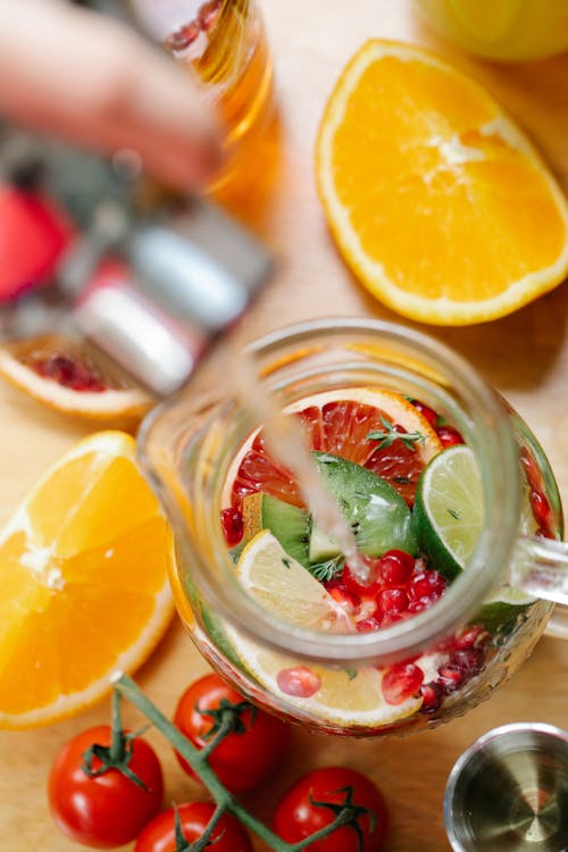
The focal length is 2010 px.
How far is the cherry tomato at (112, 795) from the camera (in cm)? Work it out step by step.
Endpoints: (105, 725), (105, 849)
Physical size ≈ 3.4 cm
Size in pixels = 849 - 725 = 124 px
Distance = focal length × physical size / size in pixels = 2010 × 3.4 / 124 = 55.1 cm
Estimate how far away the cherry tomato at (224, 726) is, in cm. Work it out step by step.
Endpoints: (186, 688), (274, 772)
Physical size ≈ 3.4 cm
Size in pixels = √((274 - 186)² + (772 - 688)²) = 122 px
Distance = focal length × physical size / size in pixels = 2010 × 3.4 / 122 = 56.0 cm
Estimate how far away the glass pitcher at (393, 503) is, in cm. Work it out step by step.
Endpoints: (160, 503), (562, 506)
Physical size ≈ 9.6 cm
Size in pixels = √((562 - 160)² + (506 - 503)²) = 402 px
Distance = focal length × physical size / size in pixels = 2010 × 9.6 / 402 = 48.0 cm
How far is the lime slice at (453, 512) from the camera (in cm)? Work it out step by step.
Endpoints: (452, 446), (451, 580)
Physical size ≈ 3.2 cm
Size in pixels = √((452 - 451)² + (580 - 446)²) = 134 px
Distance = focal length × physical size / size in pixels = 2010 × 3.2 / 134 = 48.0 cm
